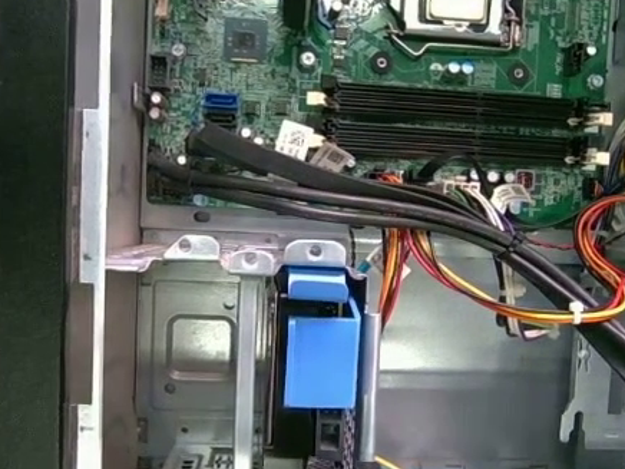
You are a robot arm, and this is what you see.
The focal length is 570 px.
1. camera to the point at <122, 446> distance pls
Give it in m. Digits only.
0.260
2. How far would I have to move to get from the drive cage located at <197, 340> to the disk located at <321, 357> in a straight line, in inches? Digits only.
6.6
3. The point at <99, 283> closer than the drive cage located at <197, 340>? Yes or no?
Yes
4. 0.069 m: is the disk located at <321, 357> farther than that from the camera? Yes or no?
Yes
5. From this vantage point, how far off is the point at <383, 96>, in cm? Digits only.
30.0
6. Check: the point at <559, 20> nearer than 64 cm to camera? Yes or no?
Yes
